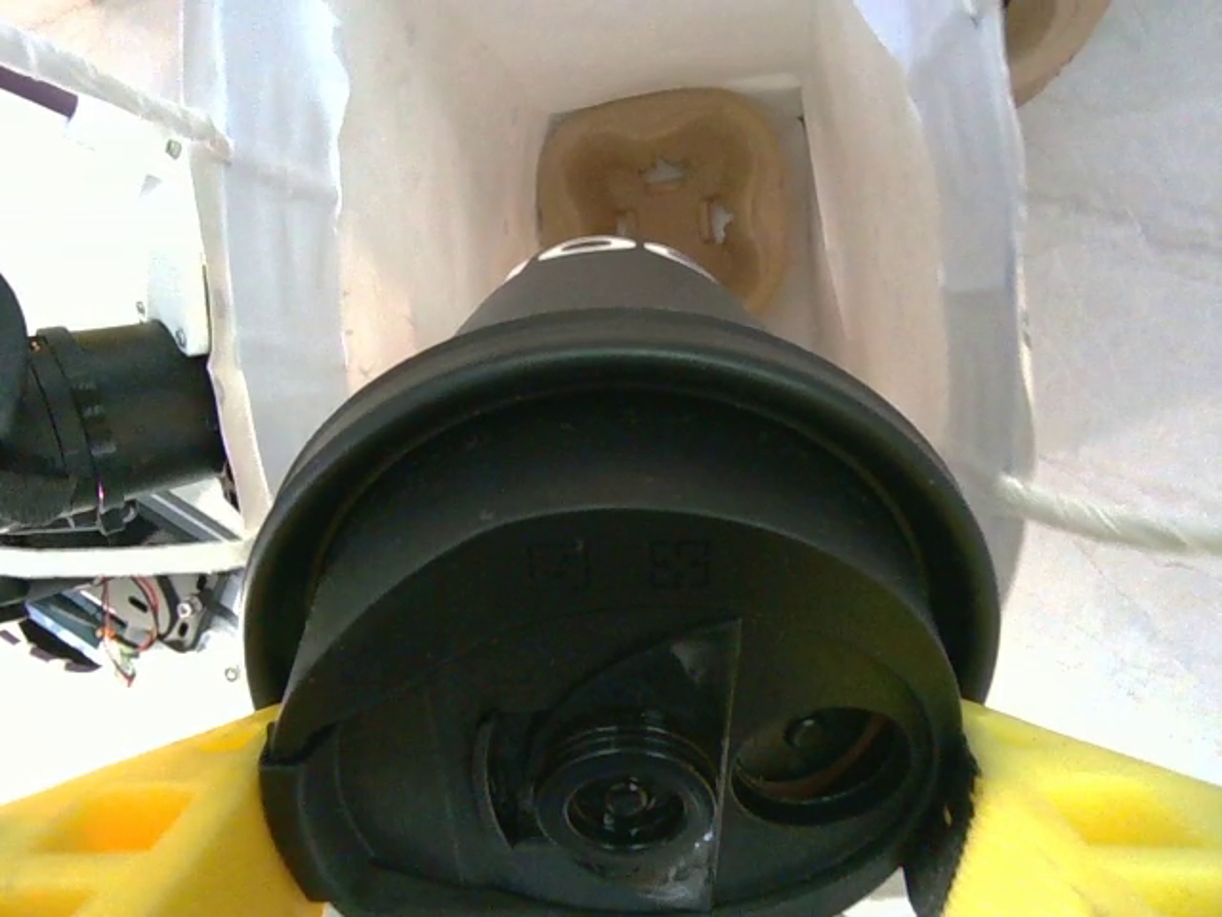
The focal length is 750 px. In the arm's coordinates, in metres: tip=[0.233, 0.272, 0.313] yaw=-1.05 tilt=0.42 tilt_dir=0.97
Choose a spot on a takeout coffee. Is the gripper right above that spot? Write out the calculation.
Takeout coffee: pixel (611, 554)
Where the gripper would land: (614, 744)
Gap right in the image ≈ 0.004 m
Gap up in the image ≈ 0.029 m
Image right, in the arm's axes = (cos(yaw), sin(yaw)) = (cos(-1.05), sin(-1.05)) = (0.498, -0.867)
Image up, in the arm's axes = (-sin(yaw), cos(yaw)) = (0.867, 0.498)
Move = gap right × image right + gap up × image up = 0.004 × (0.498, -0.867) + 0.029 × (0.867, 0.498) = (0.027, 0.011) m
Goal = tip + move = (0.233, 0.272) + (0.027, 0.011) = (0.260, 0.283) m
Length of the move = √(0.027² + 0.011²) = 0.029 m
Lined up (within 0.02 m)? 0.029 ≥ 0.02, so no
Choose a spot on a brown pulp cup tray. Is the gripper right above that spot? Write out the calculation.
Brown pulp cup tray: pixel (665, 182)
Where the gripper would land: (614, 744)
Gap right in the image ≈ -0.027 m (measured parallel to the ground, though from here the point appears right of the landing spot)
Gap up in the image ≈ 0.147 m
Image right, in the arm's axes = (cos(yaw), sin(yaw)) = (cos(-1.05), sin(-1.05)) = (0.498, -0.867)
Image up, in the arm's axes = (-sin(yaw), cos(yaw)) = (0.867, 0.498)
Move = gap right × image right + gap up × image up = -0.027 × (0.498, -0.867) + 0.147 × (0.867, 0.498) = (0.114, 0.097) m
Goal = tip + move = (0.233, 0.272) + (0.114, 0.097) = (0.347, 0.369) m
Length of the move = √(0.114² + 0.097²) = 0.150 m
Lined up (within 0.02 m)? 0.150 ≥ 0.02, so no
